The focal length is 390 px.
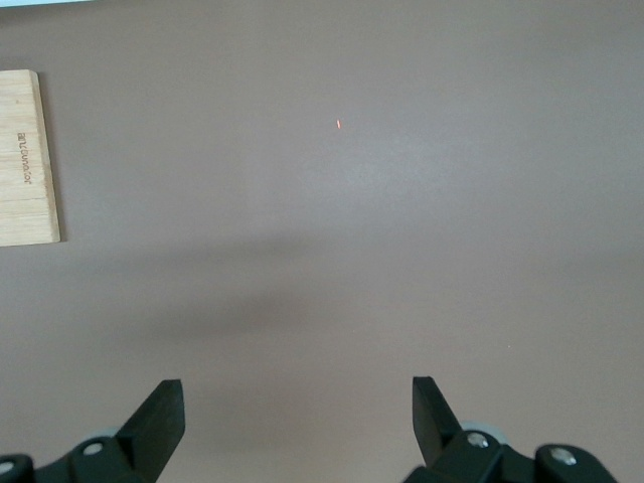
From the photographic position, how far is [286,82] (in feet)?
1.775

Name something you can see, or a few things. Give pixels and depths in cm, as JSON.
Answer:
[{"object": "board", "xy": [27, 155], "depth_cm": 53.6}]

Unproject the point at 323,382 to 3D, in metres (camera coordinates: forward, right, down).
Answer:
(0.587, -0.001, 0.211)

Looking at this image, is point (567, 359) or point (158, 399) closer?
point (158, 399)

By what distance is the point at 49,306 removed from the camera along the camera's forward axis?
0.573m

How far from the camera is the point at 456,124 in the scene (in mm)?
548

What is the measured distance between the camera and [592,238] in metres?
0.565

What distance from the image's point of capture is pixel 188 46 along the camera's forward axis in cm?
53.6

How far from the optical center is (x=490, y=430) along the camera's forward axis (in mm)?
595

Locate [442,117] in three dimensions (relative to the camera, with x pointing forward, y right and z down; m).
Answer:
(0.547, 0.166, -0.177)

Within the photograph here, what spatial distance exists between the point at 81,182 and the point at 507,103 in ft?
2.026

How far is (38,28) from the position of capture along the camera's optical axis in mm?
533

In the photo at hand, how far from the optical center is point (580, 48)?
537mm

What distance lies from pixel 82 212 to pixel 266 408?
1.299ft

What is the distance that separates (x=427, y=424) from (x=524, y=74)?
564 millimetres

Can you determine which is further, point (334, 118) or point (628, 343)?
point (628, 343)

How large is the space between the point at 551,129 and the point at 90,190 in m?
0.666
